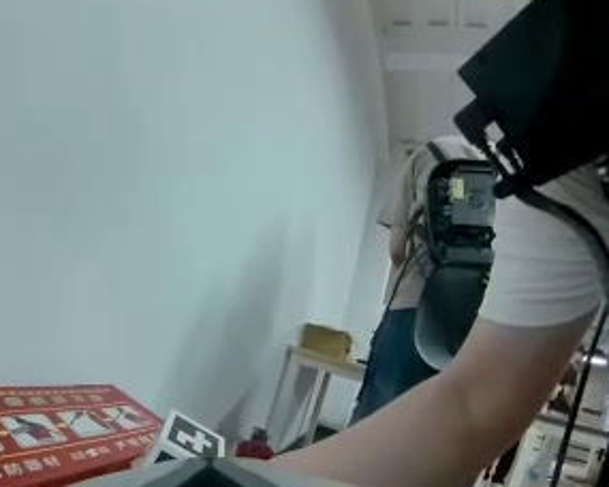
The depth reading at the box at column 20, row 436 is 186 mm.
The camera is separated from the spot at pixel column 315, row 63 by 1338 mm.
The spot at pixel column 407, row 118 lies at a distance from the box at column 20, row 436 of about 3694 mm.
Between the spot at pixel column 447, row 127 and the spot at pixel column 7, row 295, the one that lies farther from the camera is the spot at pixel column 447, row 127.
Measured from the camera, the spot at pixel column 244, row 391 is 1019 mm away.
